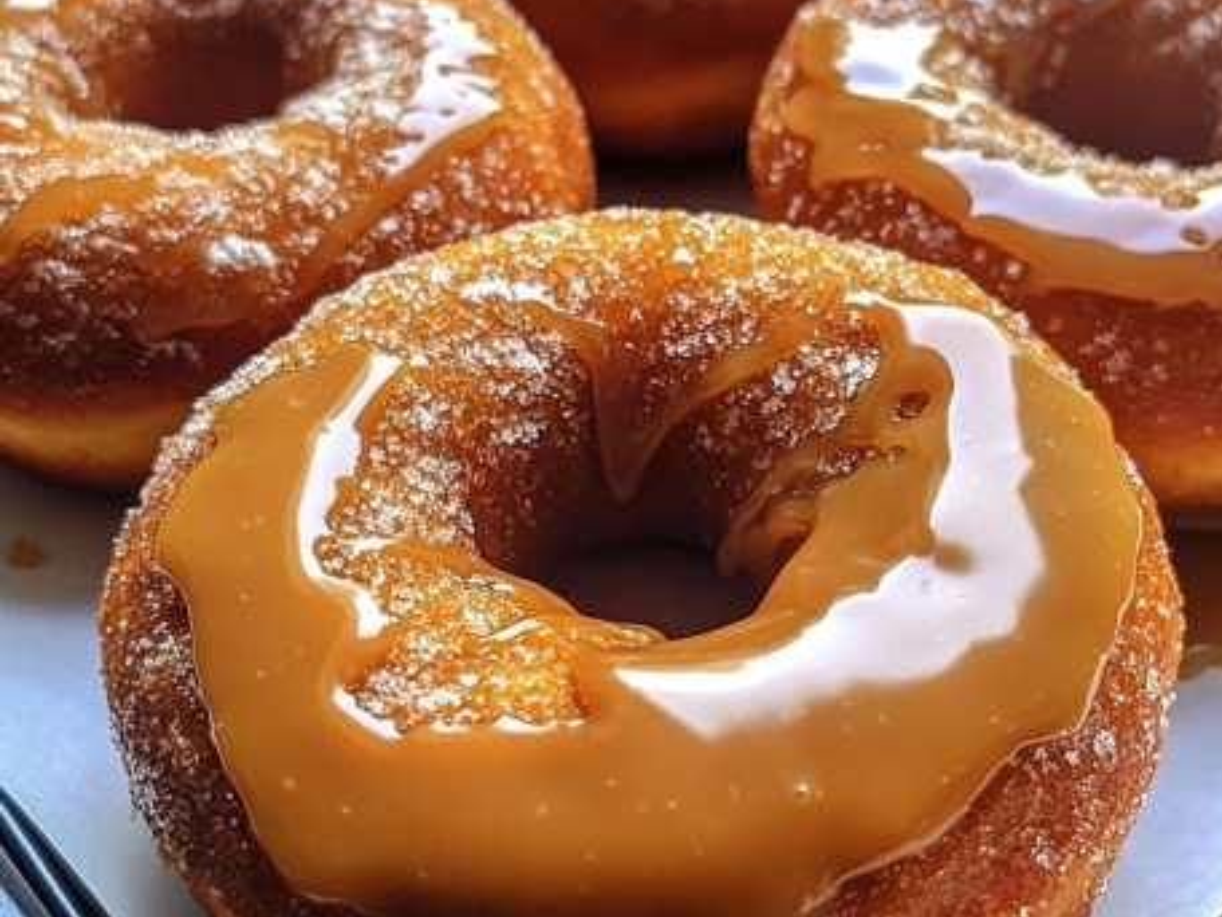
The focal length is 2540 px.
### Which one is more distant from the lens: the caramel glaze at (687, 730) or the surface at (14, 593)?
The surface at (14, 593)

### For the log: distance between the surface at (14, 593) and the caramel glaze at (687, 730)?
Roughly 9.1 centimetres

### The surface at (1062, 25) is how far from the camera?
Roughly 31.4 centimetres

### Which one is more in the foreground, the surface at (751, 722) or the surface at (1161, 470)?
The surface at (751, 722)

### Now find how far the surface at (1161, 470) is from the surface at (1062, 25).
Roughly 6.2 centimetres

